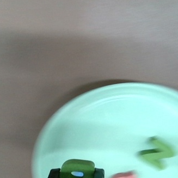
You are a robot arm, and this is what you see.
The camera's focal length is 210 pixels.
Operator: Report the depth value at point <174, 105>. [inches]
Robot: 8.3
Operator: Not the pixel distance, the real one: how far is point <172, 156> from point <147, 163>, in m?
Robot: 0.028
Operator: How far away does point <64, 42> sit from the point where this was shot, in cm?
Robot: 21.3
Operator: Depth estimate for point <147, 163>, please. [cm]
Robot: 23.2
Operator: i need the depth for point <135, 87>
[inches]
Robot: 7.9
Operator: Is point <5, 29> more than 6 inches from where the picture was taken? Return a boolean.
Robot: True
